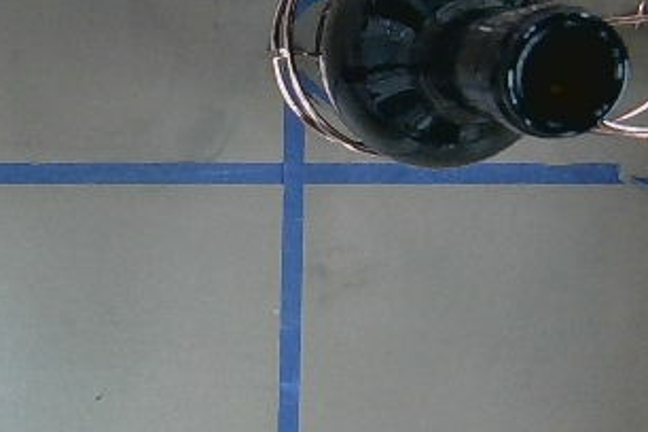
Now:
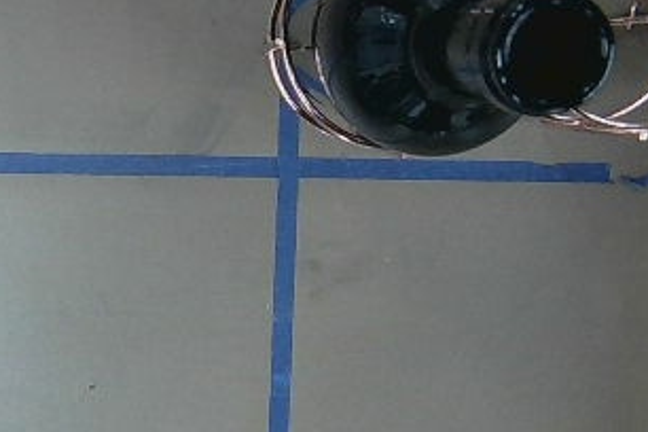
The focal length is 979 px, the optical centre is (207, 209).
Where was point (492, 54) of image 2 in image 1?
[503, 74]
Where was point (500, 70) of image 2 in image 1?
[511, 91]
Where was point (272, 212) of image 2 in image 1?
[278, 219]
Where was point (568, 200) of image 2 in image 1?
[577, 202]
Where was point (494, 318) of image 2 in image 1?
[504, 322]
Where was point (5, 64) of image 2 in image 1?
[5, 74]
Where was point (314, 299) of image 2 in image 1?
[322, 306]
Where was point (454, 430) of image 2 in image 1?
out of view
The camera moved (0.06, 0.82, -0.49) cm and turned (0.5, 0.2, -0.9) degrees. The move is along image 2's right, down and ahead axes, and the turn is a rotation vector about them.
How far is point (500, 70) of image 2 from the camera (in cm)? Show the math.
Match in image 1: (511, 91)
Lens distortion: small
Corrected for the turn = (511, 91) rotated by (-0.5, -0.2, 0.9) degrees = (509, 105)
Parallax in y = 105 − 70 = 35 px
Pixels from centre = 105 − 209 = -104 px
Depth = (focal length × move down − pixels from centre × move ahead) / parallax = (979 × 0.82 − (-104) × (-0.49)) / 35 = (802.78 − 50.96) / 35 = 751.82 / 35 = 21.5 cm
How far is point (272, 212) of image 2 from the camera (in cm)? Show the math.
Match in image 1: (278, 219)
Lens distortion: small
Corrected for the turn = (278, 219) rotated by (-0.5, -0.2, 0.9) degrees = (274, 229)
Parallax in y = 229 − 212 = 17 px
Pixels from centre = 229 − 209 = 20 px
Depth = (focal length × move down − pixels from centre × move ahead) / parallax = (979 × 0.82 − 20 × (-0.49)) / 17 = (802.78 − (-9.8)) / 17 = 812.58 / 17 = 47.8 cm
